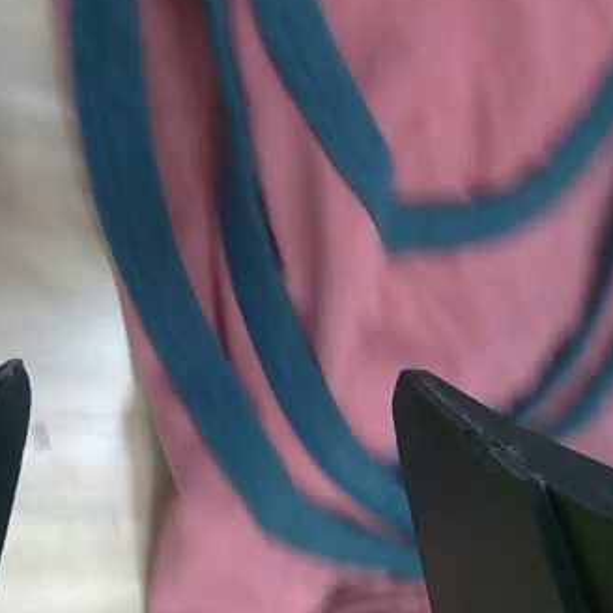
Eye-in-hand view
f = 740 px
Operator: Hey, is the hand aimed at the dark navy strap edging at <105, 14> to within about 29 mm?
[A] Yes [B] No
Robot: B
